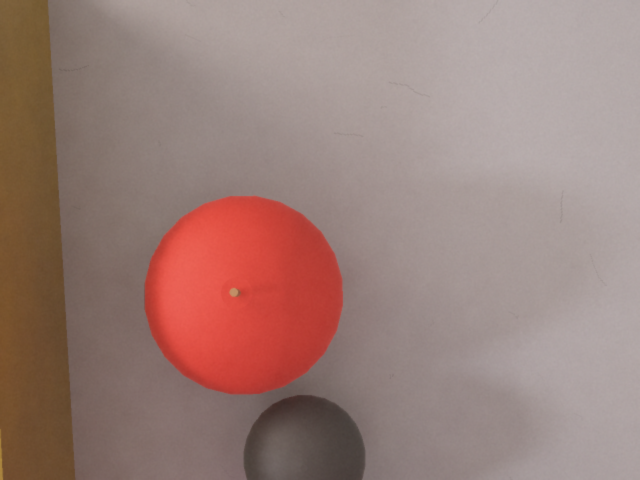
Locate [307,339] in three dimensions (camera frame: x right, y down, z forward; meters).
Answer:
(-0.004, 0.032, 0.283)

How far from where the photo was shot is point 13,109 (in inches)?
11.51

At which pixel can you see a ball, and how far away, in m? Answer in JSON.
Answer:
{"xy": [304, 442], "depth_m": 0.291}

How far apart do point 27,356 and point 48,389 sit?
0.02 meters

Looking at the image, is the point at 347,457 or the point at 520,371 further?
the point at 520,371

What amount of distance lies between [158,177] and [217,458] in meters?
0.11

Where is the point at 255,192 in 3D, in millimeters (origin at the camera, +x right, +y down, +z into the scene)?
(-25, -18, 339)

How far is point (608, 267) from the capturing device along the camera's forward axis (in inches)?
13.29

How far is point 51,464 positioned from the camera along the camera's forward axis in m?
0.30

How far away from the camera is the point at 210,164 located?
34.0 centimetres

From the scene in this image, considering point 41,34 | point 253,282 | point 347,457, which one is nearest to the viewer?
point 253,282

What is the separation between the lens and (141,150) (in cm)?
34.0

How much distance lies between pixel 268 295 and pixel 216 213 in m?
0.03

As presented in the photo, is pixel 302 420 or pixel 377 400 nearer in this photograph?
pixel 302 420

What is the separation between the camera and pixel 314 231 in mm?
294

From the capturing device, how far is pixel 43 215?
0.32m

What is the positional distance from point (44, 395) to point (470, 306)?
15.7cm

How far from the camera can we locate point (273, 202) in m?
0.30
